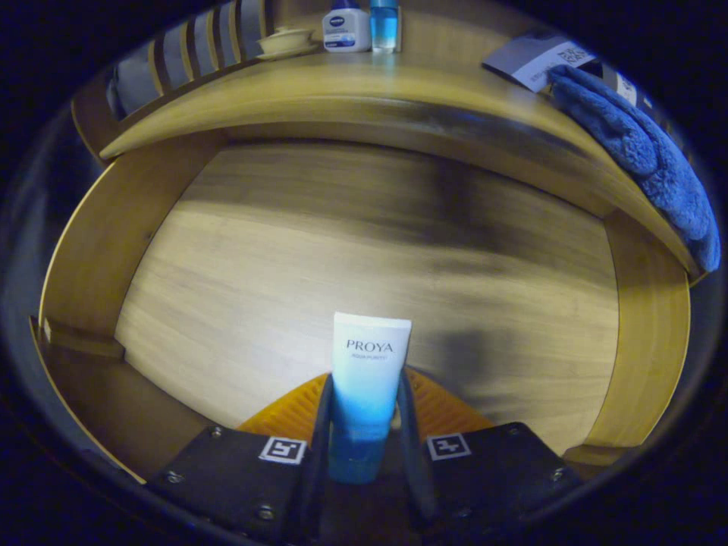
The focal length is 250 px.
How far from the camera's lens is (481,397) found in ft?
0.465

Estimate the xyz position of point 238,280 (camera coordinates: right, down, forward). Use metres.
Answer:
(-0.099, 0.006, 0.178)

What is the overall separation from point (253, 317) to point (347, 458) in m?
0.128

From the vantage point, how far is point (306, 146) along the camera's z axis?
0.227 m

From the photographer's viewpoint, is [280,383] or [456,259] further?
[456,259]

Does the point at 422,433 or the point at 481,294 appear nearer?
the point at 422,433

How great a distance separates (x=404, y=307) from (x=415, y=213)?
0.087 meters

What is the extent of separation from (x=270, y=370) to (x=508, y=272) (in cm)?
19.8

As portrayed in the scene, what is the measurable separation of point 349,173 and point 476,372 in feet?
0.706

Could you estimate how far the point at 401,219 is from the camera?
0.191 meters

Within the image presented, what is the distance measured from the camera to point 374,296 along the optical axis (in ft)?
0.561

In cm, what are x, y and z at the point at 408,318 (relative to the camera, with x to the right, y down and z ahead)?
(3.0, 3.6, 16.4)

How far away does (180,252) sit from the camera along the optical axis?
19.0 cm

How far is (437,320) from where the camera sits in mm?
163

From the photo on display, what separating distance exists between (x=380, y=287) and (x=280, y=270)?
0.076 meters

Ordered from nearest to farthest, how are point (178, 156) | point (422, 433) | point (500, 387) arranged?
1. point (422, 433)
2. point (500, 387)
3. point (178, 156)

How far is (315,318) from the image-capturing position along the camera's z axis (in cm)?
16.6

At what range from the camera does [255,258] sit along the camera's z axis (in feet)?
0.603

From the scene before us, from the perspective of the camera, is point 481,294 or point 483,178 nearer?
point 481,294

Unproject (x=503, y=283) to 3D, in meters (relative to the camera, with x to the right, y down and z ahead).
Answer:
(0.108, 0.008, 0.170)

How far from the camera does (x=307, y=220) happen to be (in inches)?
7.64

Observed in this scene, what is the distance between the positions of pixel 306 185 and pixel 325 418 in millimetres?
204

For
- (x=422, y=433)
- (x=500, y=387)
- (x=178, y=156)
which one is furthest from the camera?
(x=178, y=156)
